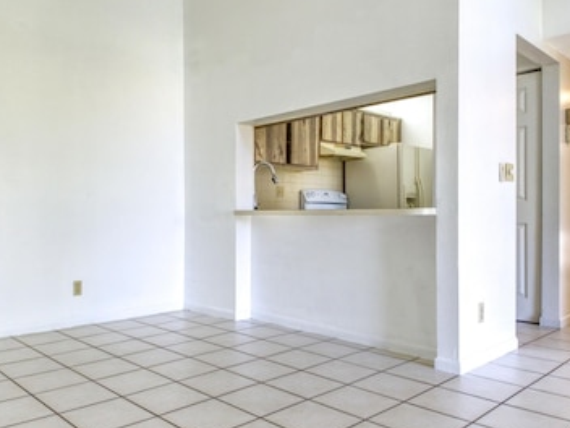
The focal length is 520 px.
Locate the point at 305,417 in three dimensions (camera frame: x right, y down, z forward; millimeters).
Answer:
(78, 863, 2247)

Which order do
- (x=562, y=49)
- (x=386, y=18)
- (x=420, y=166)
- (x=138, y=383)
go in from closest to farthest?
(x=138, y=383)
(x=386, y=18)
(x=562, y=49)
(x=420, y=166)

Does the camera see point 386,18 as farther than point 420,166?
No

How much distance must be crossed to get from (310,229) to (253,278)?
711mm

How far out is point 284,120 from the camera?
3.91m

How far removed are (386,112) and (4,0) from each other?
13.3 feet

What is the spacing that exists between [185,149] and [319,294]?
69.5 inches

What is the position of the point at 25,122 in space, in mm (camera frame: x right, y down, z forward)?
(-1838, -648, 3499)

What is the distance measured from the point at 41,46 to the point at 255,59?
61.7 inches

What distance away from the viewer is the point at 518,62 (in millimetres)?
4245

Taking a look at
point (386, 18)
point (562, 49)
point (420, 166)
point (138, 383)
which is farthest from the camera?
point (420, 166)

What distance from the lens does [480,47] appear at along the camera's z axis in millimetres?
3092

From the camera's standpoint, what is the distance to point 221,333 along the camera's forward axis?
371 centimetres

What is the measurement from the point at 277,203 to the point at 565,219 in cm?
247

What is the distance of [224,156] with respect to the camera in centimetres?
421

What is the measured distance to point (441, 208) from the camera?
9.78 ft

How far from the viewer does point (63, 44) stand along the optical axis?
3.70 m

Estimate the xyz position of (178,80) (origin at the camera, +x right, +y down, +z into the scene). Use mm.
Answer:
(-945, -1182, 4485)

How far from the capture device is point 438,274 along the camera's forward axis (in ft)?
9.86

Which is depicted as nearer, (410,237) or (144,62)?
(410,237)

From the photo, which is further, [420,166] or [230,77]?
[420,166]

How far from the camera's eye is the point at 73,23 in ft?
12.3

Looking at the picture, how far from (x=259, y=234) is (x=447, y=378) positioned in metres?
1.83
